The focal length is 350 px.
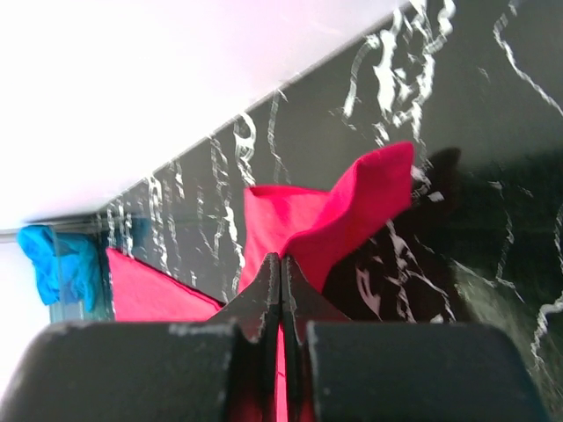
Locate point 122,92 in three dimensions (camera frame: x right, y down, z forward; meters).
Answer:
(-0.098, -0.074, 0.207)

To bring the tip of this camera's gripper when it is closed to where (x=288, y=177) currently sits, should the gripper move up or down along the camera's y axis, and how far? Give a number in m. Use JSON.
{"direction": "up", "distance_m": 0.045}

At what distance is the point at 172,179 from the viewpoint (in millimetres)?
385

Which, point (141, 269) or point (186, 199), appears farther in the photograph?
point (141, 269)

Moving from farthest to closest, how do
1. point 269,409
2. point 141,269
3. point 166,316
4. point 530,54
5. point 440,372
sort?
1. point 141,269
2. point 166,316
3. point 530,54
4. point 269,409
5. point 440,372

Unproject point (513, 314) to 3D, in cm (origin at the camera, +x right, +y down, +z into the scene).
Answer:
(9.1, 4.0, 13.5)

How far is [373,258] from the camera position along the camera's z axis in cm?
18.5

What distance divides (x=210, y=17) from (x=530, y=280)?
170mm

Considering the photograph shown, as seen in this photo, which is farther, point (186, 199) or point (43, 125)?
point (186, 199)

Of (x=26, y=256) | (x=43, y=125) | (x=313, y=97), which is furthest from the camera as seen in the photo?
(x=26, y=256)

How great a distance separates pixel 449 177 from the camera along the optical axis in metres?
0.150

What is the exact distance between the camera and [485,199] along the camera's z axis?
0.460ft

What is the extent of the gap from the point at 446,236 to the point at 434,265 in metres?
0.015

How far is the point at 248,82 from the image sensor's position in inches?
8.62

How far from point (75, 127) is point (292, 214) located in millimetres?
172

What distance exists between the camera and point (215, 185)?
1.020ft

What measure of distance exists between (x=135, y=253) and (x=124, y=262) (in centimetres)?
5.0

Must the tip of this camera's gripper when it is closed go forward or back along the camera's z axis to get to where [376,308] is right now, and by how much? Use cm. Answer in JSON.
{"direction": "forward", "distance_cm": 3.6}

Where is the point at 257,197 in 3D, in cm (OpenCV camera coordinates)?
(-1.9, -1.2, 23.9)

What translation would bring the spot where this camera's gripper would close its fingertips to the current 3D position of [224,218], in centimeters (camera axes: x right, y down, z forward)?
(-5.1, -1.6, 15.3)

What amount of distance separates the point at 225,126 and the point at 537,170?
0.225 meters

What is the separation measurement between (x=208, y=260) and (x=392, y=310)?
20.3 centimetres

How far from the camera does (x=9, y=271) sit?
77.2 cm

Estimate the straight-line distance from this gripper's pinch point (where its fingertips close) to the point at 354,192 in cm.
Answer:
4.3

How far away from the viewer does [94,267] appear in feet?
2.298

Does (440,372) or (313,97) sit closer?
(440,372)

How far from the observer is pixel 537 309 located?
5.09 inches
